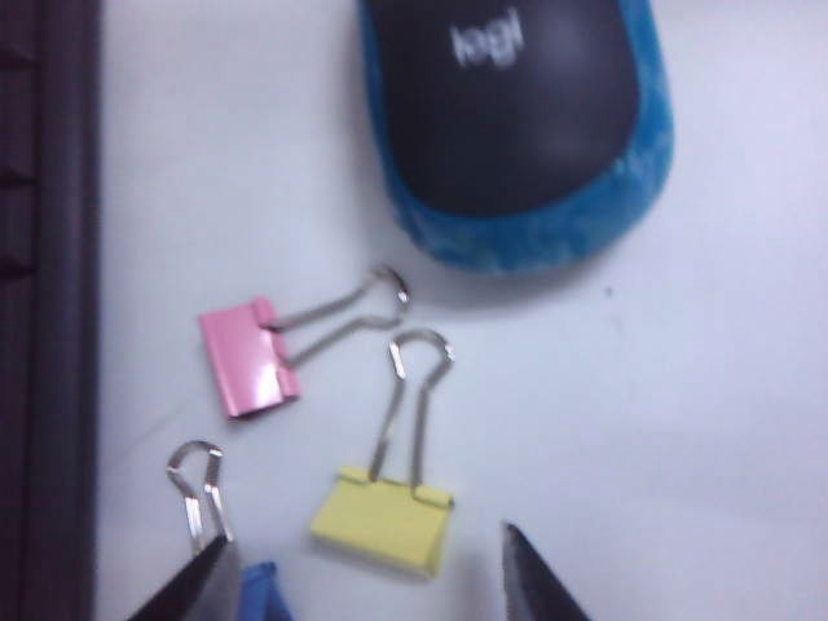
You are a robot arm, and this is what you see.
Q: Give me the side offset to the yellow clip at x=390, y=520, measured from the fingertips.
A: Maybe 0.2 cm right.
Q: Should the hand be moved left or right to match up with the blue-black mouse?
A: Pretty sure it's right.
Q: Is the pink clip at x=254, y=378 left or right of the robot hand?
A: Left!
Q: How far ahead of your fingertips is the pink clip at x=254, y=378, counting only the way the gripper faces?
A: The pink clip at x=254, y=378: 4.6 cm.
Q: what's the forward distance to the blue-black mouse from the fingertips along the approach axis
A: About 3.1 cm.
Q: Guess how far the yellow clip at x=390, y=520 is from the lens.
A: 12.1 cm, roughly.
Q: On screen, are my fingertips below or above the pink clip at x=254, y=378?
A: In the picture, the fingertips are below the pink clip at x=254, y=378.
